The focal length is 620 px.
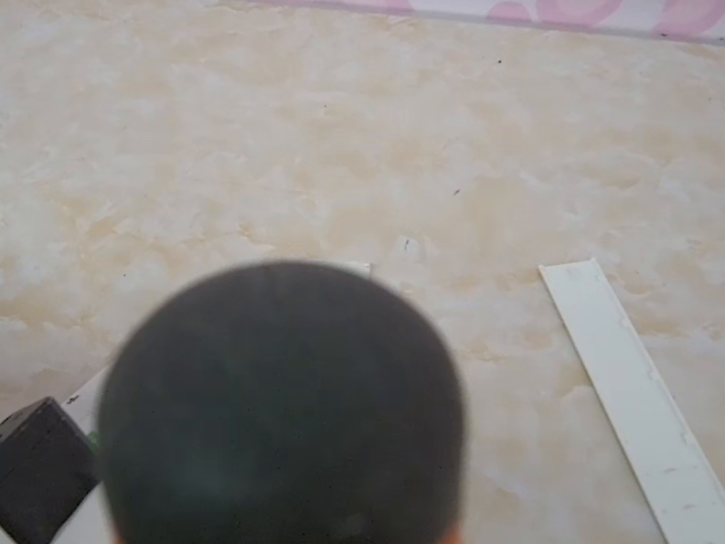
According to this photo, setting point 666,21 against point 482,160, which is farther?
point 666,21

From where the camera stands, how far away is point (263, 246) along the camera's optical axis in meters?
0.323

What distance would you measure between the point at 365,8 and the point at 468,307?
28.8 centimetres

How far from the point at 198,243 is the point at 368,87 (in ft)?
0.532

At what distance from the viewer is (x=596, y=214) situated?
34.9 cm

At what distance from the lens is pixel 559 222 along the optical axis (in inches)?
13.55

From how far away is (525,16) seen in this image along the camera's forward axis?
19.54 inches

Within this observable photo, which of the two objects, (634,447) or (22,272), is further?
(22,272)

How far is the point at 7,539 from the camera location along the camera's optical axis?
5.27 inches

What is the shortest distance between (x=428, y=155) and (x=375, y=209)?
0.175 feet

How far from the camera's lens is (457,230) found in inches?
13.27

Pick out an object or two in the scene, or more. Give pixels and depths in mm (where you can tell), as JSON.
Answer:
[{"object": "long white strip", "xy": [654, 439], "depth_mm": 269}, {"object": "orange-and-black screwdriver", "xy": [285, 525]}]

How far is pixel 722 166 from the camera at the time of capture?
37.6cm

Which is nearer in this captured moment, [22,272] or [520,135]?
[22,272]

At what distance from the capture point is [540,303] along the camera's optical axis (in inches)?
12.23

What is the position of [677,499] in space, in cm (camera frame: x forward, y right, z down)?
(25.5, 11.9, 8.2)

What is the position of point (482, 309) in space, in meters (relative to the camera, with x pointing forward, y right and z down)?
(0.306, 0.055, 0.017)

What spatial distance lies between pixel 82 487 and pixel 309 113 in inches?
11.26
